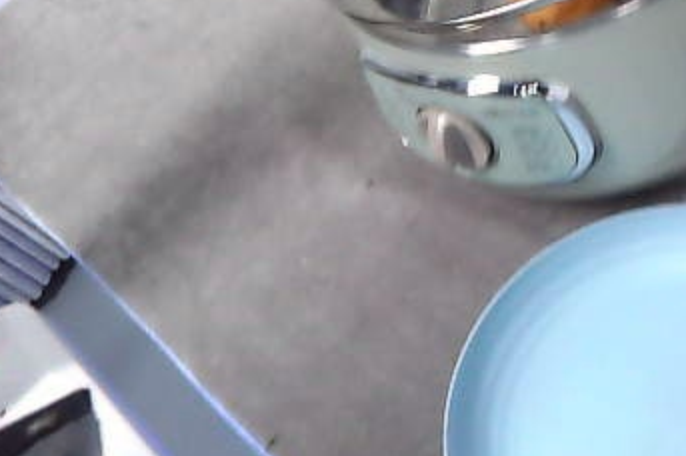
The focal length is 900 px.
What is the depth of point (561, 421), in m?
0.415
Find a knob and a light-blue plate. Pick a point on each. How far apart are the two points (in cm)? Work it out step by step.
Knob: at (463, 147), depth ≈ 41.8 cm
Light-blue plate: at (599, 371), depth ≈ 42.0 cm
Gap across the image ≈ 12.2 cm
Depth gap = 42.0 − 41.8 = 0.2 cm
Total distance = √(gap across the image² + depth gap²) = √(12.2² + 0.2²) = 12.2 cm
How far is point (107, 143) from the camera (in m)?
0.667
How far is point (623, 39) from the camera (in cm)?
36.0
